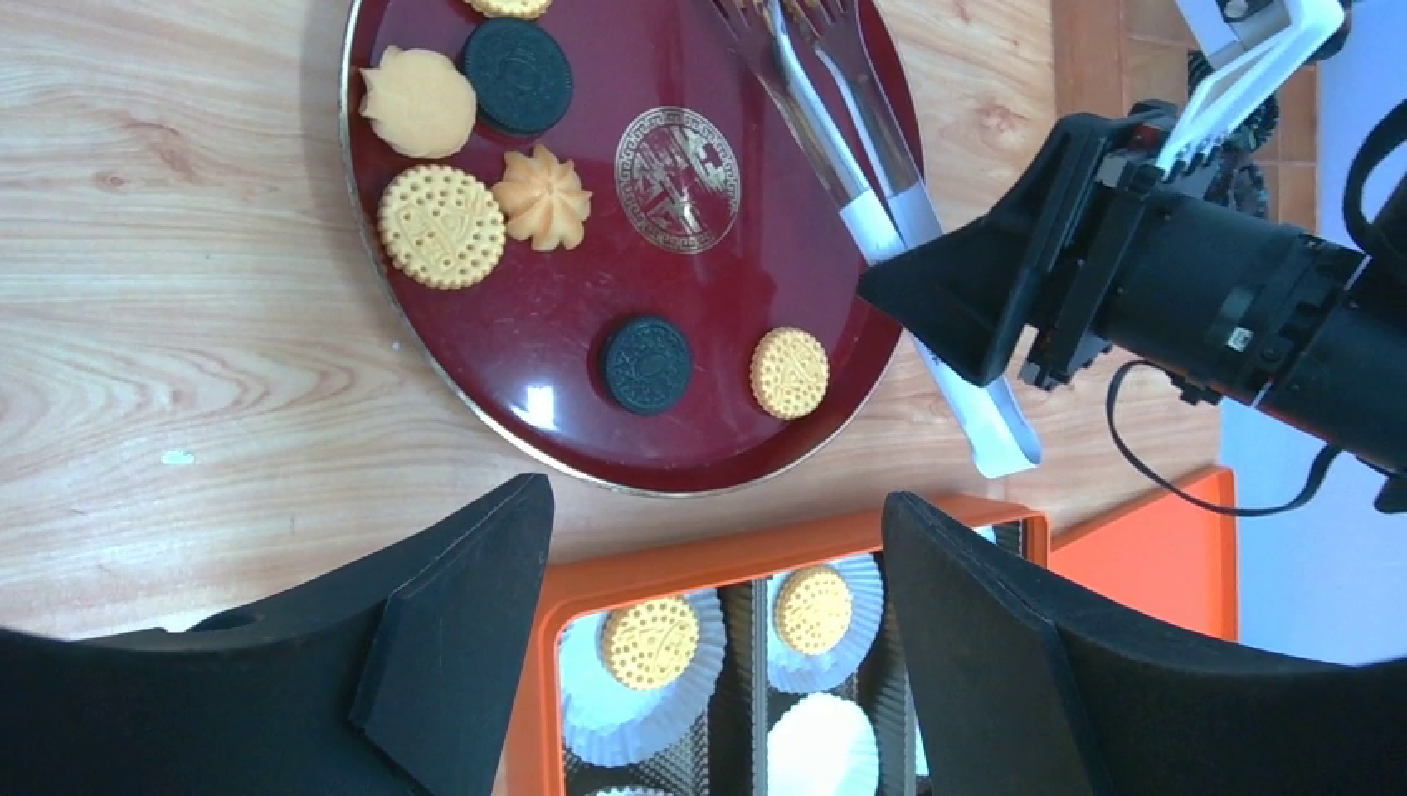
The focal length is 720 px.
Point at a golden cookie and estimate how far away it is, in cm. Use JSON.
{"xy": [437, 214], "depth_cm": 27.8}
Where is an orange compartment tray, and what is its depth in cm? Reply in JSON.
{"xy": [598, 584], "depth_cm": 29.6}
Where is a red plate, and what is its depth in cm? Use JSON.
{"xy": [740, 266], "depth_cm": 37.1}
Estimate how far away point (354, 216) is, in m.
0.28
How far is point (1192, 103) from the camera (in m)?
0.22
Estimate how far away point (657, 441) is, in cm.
34.9
